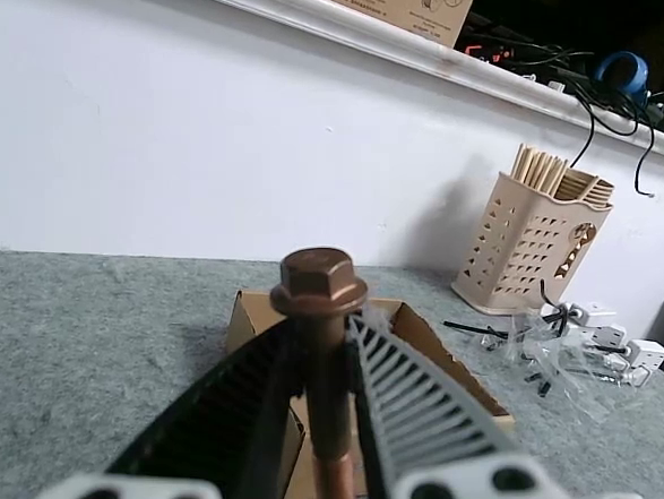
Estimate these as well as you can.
<question>how far is it the bolt at (320, 289) to the surface at (655, 171)
Report lengths in inches.</question>
<answer>35.9</answer>
<question>Give me the range from the camera to the surface at (445, 163). Report lengths in inches.</question>
<answer>25.7</answer>
<question>What distance is the bolt at (320, 289) from the camera at? Report lengths in inches.</question>
<answer>4.4</answer>
<question>What depth does the camera see the surface at (441, 54) at? Report lengths in inches.</question>
<answer>22.3</answer>
<question>What's the additional depth of the surface at (347, 194) compared with the surface at (164, 458)? Report lengths in inches.</question>
<answer>20.3</answer>
<question>Distance of the surface at (59, 332) from the lens? Report lengths in inches.</question>
<answer>12.5</answer>
<question>Relative to the camera, is the surface at (439, 467) farther off than the surface at (655, 171)? (yes/no)</question>
<answer>no</answer>
<question>How far from the surface at (445, 163) is the surface at (347, 194)? Report lengths in inches.</question>
<answer>5.6</answer>
